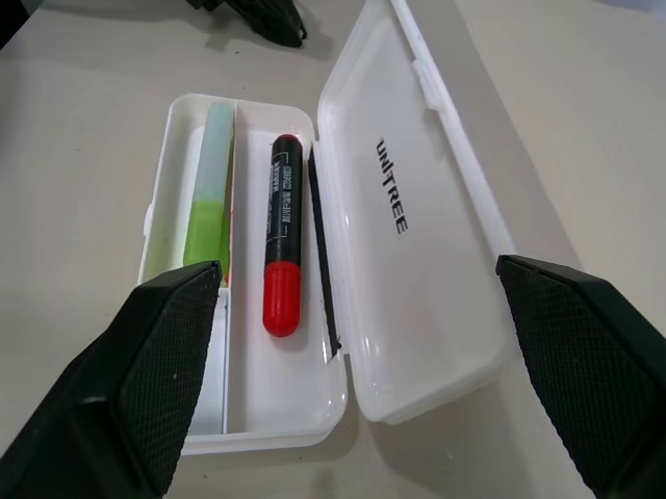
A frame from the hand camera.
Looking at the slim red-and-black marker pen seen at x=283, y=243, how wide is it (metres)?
about 0.017 metres
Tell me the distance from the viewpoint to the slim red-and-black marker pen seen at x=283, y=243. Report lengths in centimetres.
about 19.9 centimetres
